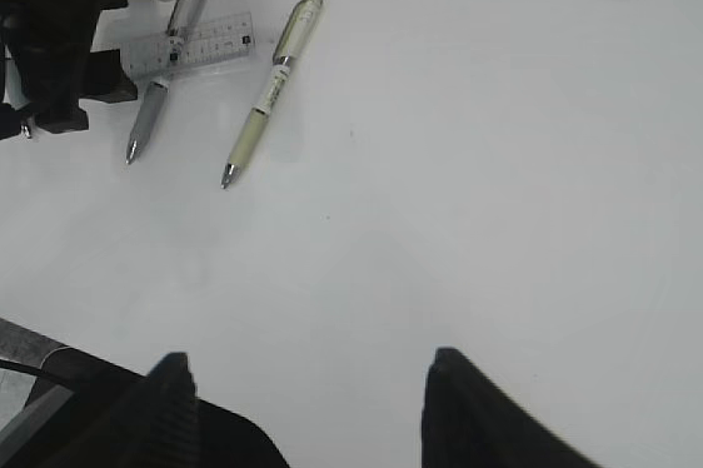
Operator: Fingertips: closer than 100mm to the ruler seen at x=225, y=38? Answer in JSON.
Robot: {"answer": false}
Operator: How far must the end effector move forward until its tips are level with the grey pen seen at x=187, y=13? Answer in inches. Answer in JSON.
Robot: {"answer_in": 13.1}
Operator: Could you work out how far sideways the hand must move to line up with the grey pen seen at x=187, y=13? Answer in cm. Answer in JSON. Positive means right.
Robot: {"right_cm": -7.2}
